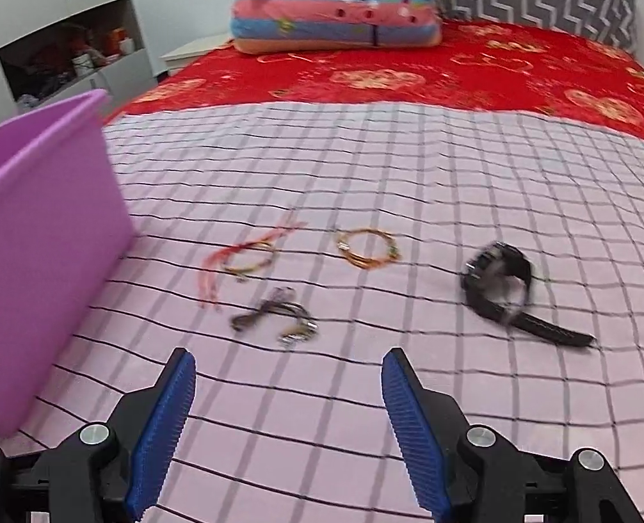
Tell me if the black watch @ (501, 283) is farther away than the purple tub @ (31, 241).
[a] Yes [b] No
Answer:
[a]
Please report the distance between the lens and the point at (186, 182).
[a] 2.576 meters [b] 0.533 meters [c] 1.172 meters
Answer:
[b]
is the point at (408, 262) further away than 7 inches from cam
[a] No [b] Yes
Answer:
[b]
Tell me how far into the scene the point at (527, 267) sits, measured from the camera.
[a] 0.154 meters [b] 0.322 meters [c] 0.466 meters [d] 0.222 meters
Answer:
[b]
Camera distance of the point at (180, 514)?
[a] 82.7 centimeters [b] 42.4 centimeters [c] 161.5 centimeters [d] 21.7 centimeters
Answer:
[d]
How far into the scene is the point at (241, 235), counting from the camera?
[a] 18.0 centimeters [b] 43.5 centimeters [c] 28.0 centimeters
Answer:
[b]
